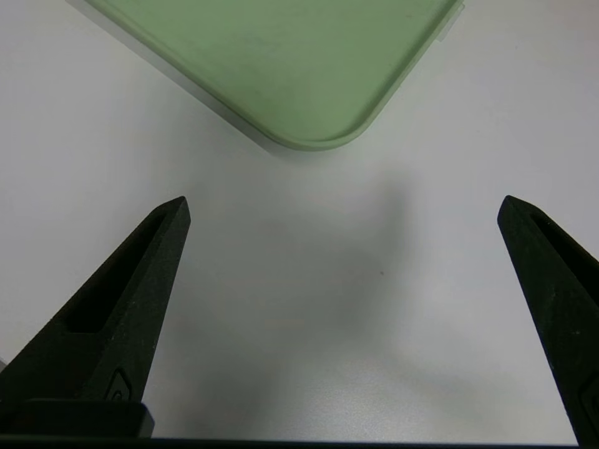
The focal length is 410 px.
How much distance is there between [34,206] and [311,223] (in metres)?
0.122

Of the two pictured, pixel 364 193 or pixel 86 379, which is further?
pixel 364 193

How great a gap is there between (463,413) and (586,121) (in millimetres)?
177

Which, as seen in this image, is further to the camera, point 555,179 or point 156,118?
point 555,179

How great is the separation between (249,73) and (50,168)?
0.101 m

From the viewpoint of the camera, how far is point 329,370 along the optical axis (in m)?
0.180

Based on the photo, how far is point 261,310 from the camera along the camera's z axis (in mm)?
181

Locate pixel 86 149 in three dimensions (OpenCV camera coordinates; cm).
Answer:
(-9.7, -3.4, 18.5)

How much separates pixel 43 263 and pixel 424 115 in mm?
194

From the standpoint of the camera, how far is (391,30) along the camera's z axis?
0.217 meters

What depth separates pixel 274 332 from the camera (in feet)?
0.591

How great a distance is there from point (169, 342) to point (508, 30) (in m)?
0.248

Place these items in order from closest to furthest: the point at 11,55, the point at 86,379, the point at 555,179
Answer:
the point at 86,379 < the point at 11,55 < the point at 555,179

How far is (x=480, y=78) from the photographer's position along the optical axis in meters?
0.223

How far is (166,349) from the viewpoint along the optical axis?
6.79 inches

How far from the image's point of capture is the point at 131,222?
0.181 meters

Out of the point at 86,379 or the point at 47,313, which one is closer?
the point at 86,379

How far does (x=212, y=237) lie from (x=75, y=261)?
59mm

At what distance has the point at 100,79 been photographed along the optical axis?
19.2 centimetres

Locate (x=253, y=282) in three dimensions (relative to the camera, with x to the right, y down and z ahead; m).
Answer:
(-0.021, 0.026, 0.183)

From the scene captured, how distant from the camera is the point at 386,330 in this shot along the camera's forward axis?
18.7 centimetres

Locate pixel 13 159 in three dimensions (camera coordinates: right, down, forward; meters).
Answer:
(-0.126, -0.028, 0.180)

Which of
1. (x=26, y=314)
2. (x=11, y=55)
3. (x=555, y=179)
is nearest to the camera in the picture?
(x=26, y=314)
